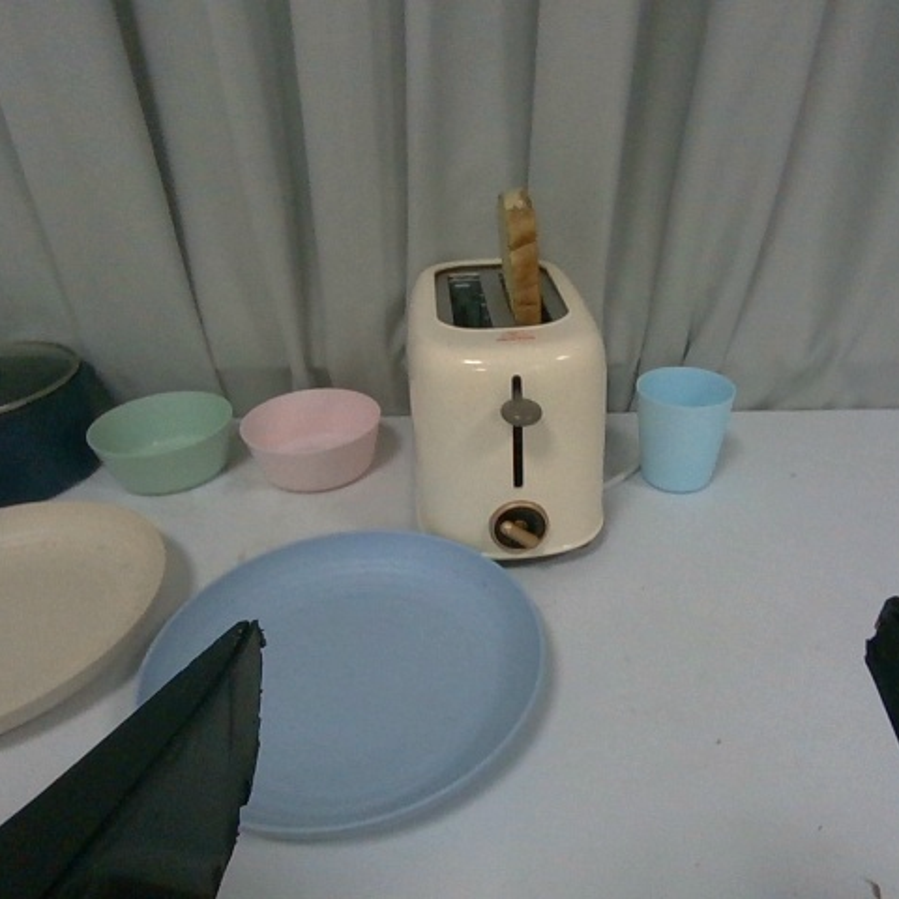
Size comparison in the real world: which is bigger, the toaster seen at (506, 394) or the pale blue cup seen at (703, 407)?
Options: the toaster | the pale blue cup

the toaster

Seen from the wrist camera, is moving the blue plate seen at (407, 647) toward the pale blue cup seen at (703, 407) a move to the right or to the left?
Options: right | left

right

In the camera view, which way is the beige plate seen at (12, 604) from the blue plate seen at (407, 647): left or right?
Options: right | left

left

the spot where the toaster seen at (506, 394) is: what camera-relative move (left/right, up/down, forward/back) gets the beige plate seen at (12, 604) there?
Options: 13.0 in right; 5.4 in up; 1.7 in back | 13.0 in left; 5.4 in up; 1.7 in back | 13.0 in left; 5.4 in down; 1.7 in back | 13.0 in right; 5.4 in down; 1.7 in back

13.0 in right; 5.4 in up; 1.7 in back

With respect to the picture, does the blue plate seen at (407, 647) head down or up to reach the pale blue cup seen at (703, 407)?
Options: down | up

up

